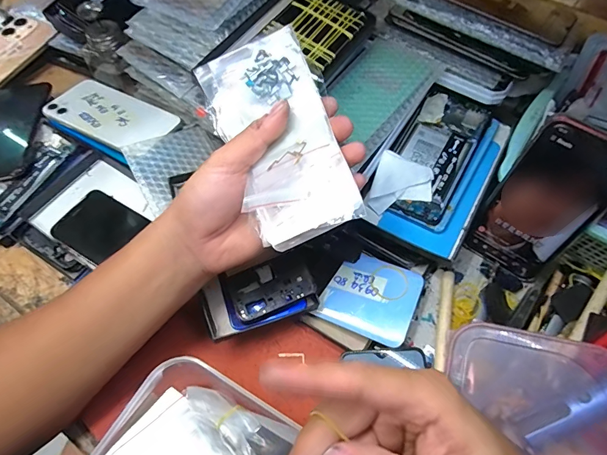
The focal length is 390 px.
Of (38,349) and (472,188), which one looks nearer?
(38,349)

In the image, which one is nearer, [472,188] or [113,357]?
[113,357]

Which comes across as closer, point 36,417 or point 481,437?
point 481,437

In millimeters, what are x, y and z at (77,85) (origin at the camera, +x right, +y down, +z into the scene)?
(-274, -172, 471)

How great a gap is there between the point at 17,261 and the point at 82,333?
0.18m

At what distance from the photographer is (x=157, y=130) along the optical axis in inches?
16.72

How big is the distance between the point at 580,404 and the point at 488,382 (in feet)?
0.21

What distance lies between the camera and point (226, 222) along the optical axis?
0.923ft

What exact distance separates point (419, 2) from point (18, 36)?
52.6 centimetres

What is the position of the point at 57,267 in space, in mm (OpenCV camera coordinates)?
(-251, 41, 396)

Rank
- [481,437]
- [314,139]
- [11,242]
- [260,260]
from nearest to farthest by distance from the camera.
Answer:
[481,437]
[314,139]
[260,260]
[11,242]

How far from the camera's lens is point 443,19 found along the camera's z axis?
0.38m

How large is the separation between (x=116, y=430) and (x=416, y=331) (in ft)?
0.83

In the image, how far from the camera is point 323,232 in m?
0.29

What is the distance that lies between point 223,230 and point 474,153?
269 mm

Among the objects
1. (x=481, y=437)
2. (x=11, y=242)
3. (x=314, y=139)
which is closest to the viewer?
(x=481, y=437)

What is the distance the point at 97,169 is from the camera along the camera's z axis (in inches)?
17.17

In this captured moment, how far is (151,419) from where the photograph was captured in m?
0.28

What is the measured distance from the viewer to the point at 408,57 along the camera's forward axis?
0.41 metres

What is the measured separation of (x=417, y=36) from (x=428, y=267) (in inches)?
9.88

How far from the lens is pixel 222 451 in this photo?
271 mm

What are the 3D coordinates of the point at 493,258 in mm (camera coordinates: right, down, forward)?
(188, 30, 383)

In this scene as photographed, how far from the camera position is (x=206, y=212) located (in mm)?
269
